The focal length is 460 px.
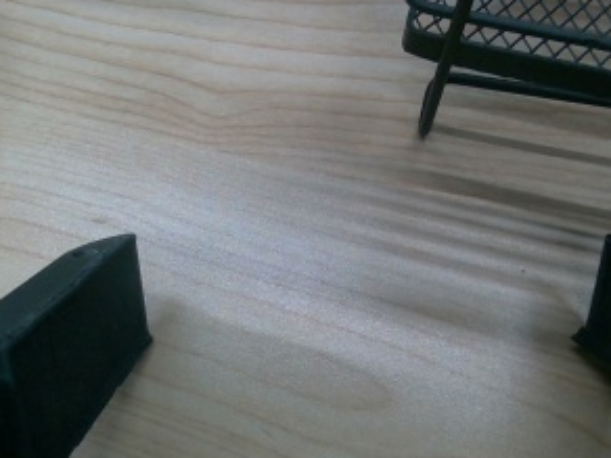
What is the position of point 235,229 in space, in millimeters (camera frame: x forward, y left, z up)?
(108, 16, 0)

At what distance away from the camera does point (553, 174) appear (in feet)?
0.360

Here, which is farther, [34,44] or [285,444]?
[34,44]

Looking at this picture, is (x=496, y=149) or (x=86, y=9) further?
(x=86, y=9)

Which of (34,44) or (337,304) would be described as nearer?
(337,304)

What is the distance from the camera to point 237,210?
110 millimetres

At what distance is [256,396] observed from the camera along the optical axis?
91 mm

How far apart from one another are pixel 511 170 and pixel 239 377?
0.265ft

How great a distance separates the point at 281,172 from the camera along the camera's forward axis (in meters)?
0.114

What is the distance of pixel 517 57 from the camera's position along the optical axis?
8.5 cm

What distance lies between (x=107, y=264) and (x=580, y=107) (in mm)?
121

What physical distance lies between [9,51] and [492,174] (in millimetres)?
142

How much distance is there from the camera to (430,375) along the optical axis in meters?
0.091

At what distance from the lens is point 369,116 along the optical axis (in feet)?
0.395

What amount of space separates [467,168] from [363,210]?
0.095 ft

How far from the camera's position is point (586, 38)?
7.8cm

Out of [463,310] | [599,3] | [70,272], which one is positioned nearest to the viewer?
[70,272]

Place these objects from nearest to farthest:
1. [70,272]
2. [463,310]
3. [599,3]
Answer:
1. [70,272]
2. [463,310]
3. [599,3]

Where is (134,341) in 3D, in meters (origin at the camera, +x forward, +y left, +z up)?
(0.085, 0.031, -0.021)

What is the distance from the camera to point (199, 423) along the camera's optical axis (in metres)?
0.090

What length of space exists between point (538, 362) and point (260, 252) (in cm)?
6.4

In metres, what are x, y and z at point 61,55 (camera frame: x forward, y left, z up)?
(0.135, 0.071, 0.051)

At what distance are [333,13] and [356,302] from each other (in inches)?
3.59
